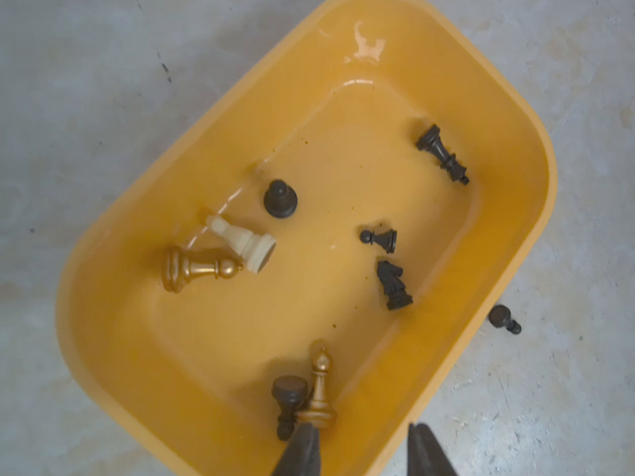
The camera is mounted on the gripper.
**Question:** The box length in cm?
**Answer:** 24.3cm

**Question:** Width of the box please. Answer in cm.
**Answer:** 16.4cm

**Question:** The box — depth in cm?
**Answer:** 21.0cm

